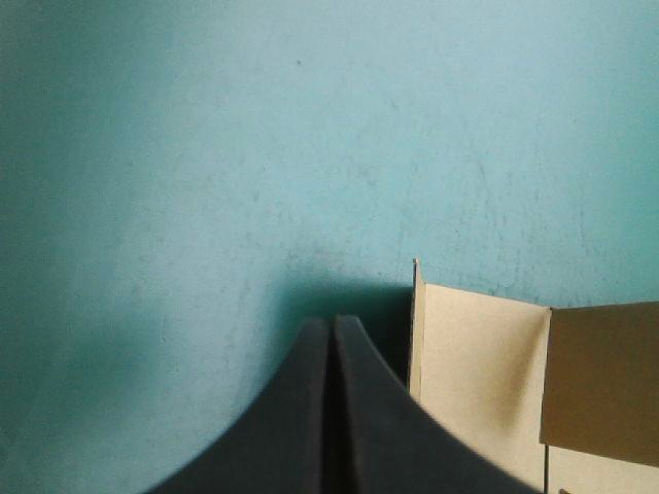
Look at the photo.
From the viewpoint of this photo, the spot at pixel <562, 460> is 0.320m away.
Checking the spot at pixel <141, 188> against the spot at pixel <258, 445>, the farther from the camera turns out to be the spot at pixel <141, 188>.
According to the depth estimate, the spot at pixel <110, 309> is 0.224m from the camera.
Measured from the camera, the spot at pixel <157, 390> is 0.228m away.
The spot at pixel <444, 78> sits 0.342m from the camera.
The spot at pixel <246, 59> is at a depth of 0.275m.
